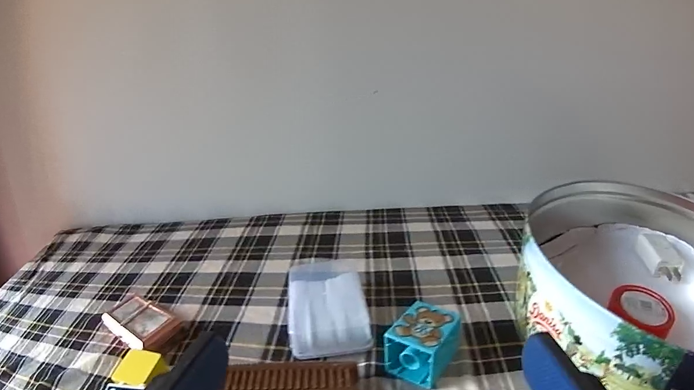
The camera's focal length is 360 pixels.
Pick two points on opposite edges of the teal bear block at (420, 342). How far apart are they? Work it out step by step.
Physical size ≈ 4.9 cm
Edges: (407, 382), (433, 304)
Size in the image = √((433 - 407)² + (382 - 304)²) = 82 px
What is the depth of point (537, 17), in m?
0.314
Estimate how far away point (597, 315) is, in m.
0.145
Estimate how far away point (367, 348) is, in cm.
21.8
